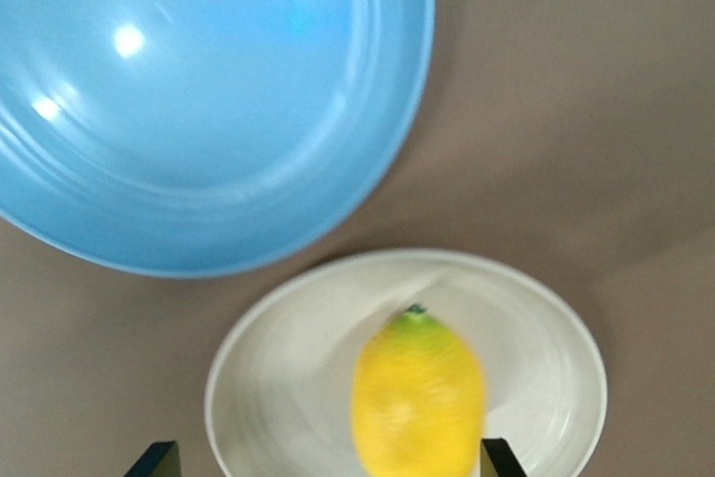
How far in front of the end effector tip, along its axis, is the lemon @ column 419, row 381?
Approximately 0.051 meters.

The lemon @ column 419, row 381, relative to the gripper: left side or right side?
Right.

I'd like to know the vertical offset, gripper frame, from my fingers' line to the lemon @ column 419, row 381.
0.004 meters up.

